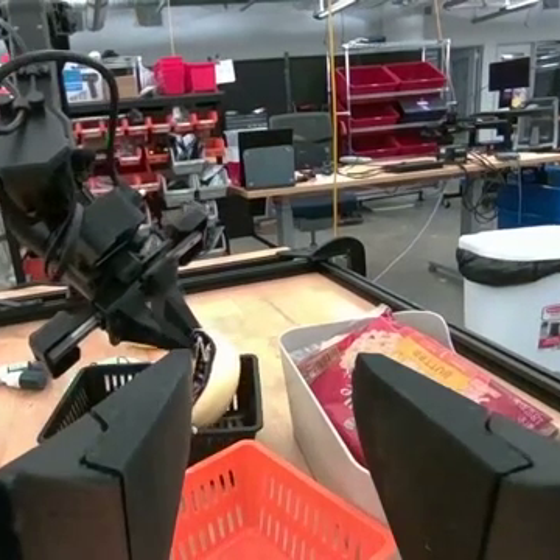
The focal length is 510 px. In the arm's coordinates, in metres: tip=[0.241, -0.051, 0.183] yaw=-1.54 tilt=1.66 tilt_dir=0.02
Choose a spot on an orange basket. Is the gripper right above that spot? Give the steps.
Orange basket: at (255, 514)
Going straight down, the gripper lands: below the image
Gap right in the image: about -0.007 m
Gap up in the image: about 0.150 m
Image right, in the arm's axes = (cos(yaw), sin(yaw)) = (cos(-1.54), sin(-1.54)) = (0.031, -1.000)
Image up, in the arm's axes = (-sin(yaw), cos(yaw)) = (1.000, 0.031)
Move = gap right * image right + gap up * image up = -0.007 * (0.031, -1.000) + 0.150 * (1.000, 0.031) = (0.150, 0.012) m
New position = tip + move = (0.241, -0.051) + (0.150, 0.012) = (0.391, -0.039) m
Distance to move = sqrt(0.150^2 + 0.012^2) = 0.150 m
Lined up (within 0.02 m)? 0.150 >= 0.02, so no
